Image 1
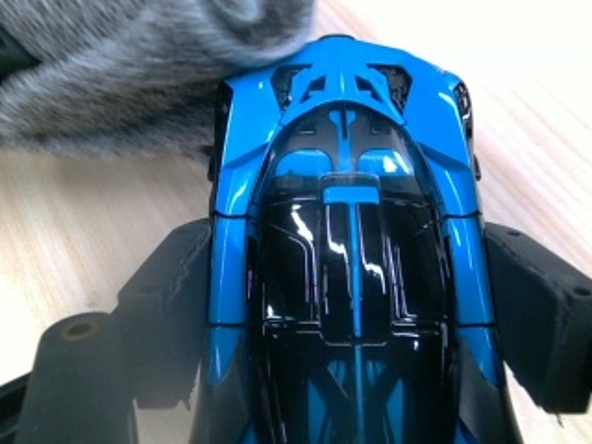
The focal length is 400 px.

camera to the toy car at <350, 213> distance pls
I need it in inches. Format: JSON {"estimate_in": 3.1}
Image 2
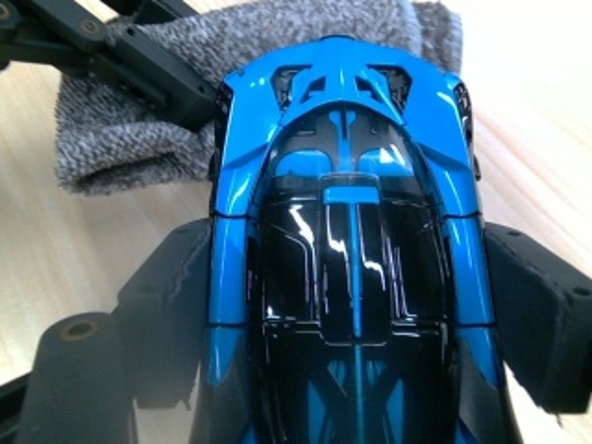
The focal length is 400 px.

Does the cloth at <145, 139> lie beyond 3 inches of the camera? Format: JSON {"estimate": true}
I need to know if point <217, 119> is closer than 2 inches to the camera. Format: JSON {"estimate": false}
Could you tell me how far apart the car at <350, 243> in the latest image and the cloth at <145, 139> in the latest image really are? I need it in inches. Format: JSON {"estimate_in": 3.5}
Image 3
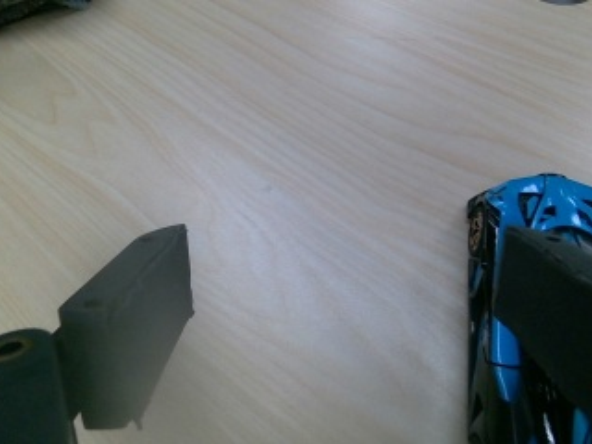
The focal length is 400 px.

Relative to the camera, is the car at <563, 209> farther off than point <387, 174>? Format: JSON {"estimate": false}
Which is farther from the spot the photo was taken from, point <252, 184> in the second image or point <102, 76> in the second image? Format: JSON {"estimate": "point <102, 76> in the second image"}
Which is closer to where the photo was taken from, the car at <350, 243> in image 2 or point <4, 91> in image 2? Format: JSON {"estimate": "car at <350, 243> in image 2"}
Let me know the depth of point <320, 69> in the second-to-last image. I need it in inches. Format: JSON {"estimate_in": 3.8}
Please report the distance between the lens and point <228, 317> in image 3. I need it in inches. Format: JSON {"estimate_in": 6.9}
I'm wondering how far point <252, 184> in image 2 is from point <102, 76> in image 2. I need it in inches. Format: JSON {"estimate_in": 3.2}
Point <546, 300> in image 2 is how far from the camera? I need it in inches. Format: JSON {"estimate_in": 2.6}
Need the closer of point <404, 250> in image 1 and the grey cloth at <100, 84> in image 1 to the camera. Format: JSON {"estimate": "point <404, 250> in image 1"}
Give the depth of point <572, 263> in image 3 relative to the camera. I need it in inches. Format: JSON {"estimate_in": 2.9}
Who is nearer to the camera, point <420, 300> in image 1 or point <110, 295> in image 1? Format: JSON {"estimate": "point <420, 300> in image 1"}
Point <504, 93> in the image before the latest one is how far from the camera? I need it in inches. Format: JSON {"estimate_in": 9.2}
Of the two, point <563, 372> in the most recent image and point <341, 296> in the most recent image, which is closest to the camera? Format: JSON {"estimate": "point <563, 372> in the most recent image"}
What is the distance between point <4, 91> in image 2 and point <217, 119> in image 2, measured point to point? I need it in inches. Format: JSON {"estimate_in": 9.3}
